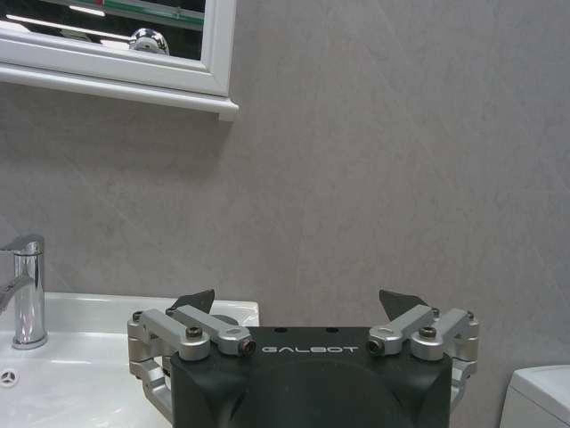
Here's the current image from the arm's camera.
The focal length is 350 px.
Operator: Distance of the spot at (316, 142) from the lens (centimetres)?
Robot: It's about 72.0 centimetres away.
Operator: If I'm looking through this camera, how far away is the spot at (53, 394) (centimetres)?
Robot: It's 55.2 centimetres away.
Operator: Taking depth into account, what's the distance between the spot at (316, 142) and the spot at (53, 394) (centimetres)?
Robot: Straight line: 64.2 centimetres.
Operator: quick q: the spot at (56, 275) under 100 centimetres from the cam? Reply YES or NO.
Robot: YES
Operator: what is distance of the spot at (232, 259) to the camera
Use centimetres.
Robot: It's about 71.9 centimetres away.
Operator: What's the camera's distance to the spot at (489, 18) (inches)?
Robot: The depth is 29.7 inches.
